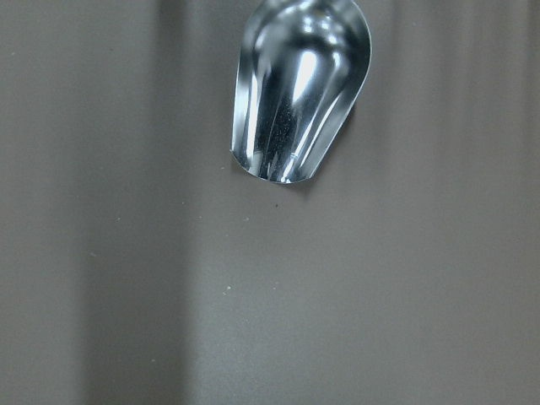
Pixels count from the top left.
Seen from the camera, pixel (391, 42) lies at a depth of 330 mm.
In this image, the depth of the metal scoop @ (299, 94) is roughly 299 mm.
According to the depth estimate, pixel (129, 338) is 325 mm from the camera.
